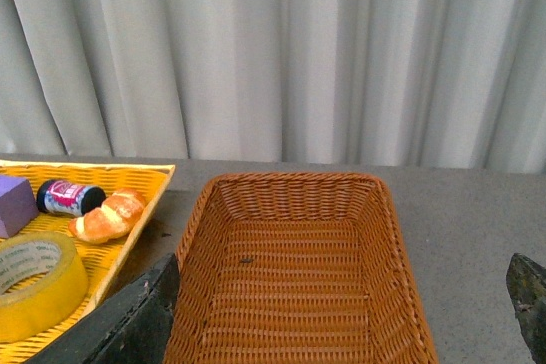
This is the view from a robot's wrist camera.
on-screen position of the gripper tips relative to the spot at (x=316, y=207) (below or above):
Below
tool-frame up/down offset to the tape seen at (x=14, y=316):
Down by 9.4 in
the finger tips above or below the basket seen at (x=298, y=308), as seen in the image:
Above
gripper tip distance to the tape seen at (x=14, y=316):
16.3 in
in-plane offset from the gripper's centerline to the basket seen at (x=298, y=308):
Left by 0.5 in, down by 10.4 in
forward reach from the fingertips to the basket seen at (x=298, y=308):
8.6 in
